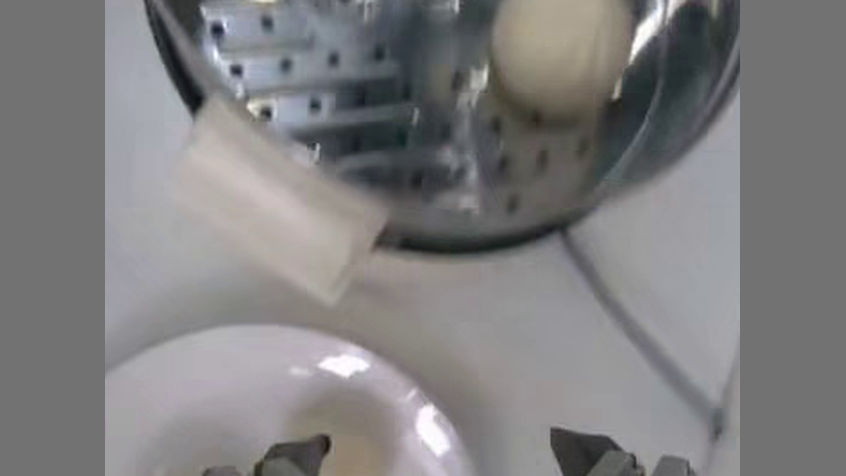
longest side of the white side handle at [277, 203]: 8.4 cm
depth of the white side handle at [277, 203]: 23.9 cm
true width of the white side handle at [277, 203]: 4.3 cm
